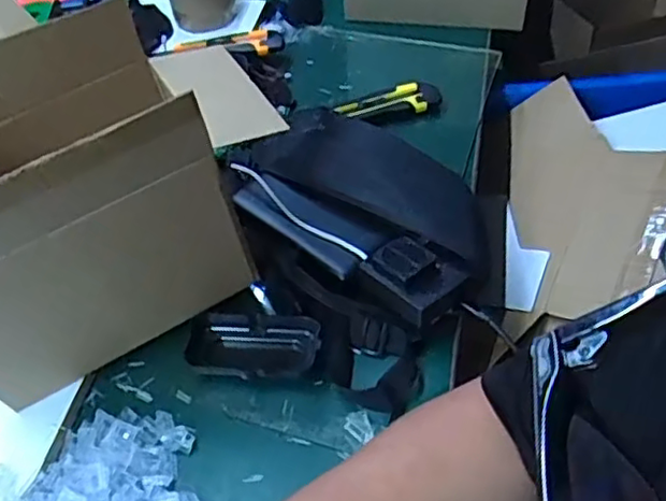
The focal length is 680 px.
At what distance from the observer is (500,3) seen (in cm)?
103.9

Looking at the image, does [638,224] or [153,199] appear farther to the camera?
[638,224]

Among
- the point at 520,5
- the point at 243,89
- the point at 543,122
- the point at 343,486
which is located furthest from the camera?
the point at 520,5

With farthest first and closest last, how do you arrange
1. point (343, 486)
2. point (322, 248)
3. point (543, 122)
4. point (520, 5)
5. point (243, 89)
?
point (520, 5) > point (543, 122) > point (322, 248) > point (243, 89) > point (343, 486)

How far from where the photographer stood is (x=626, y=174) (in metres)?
0.712

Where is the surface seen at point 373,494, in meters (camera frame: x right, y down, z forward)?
(0.024, 0.149, 0.416)

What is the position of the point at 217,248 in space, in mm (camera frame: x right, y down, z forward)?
(-90, -1, 525)

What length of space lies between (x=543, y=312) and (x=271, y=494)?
1.111ft

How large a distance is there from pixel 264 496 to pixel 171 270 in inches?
7.19

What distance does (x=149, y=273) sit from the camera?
50.6 centimetres

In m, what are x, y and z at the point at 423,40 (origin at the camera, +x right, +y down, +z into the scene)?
(0.112, -0.259, 0.835)

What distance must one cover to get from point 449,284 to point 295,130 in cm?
24.0

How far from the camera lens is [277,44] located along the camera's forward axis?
0.815 meters

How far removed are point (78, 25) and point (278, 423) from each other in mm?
329

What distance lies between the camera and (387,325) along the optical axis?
559 mm

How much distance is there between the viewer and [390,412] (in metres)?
0.528

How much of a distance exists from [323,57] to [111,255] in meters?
0.467

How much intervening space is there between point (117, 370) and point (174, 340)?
0.175ft

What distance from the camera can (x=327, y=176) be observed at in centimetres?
63.2

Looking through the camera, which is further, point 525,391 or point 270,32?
point 270,32

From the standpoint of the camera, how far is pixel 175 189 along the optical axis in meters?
0.457

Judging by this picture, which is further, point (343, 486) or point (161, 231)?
point (161, 231)

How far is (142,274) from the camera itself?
1.649ft
